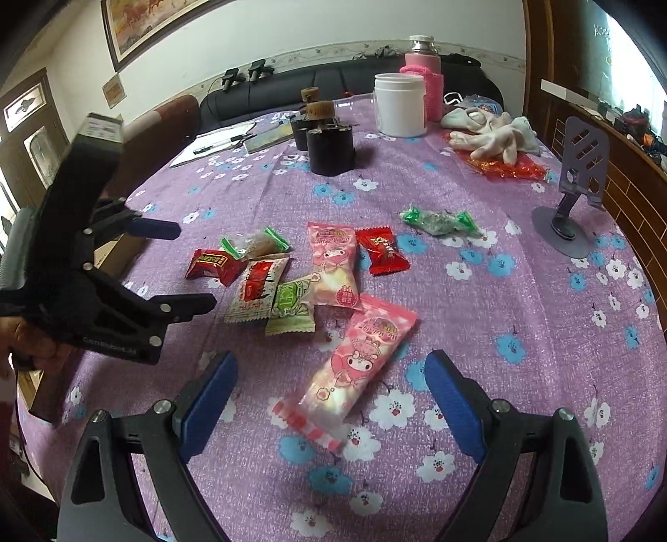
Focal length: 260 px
[request] How much farther from the camera is the spot at pixel 296,242 than the spot at pixel 154,313 in cm?
[reply] Around 10.5 cm.
[request] please estimate depth for the spot at pixel 294,417
I need it in cm.
[reply] Around 12.3 cm.
[request] Can you measure the spot at pixel 422,327 to the spot at pixel 459,356 in cm?
[reply] Around 3.2 cm.
[request] Looking at this photo, what's the depth of the spot at pixel 422,327 in cm?
[reply] Around 15.8 cm.
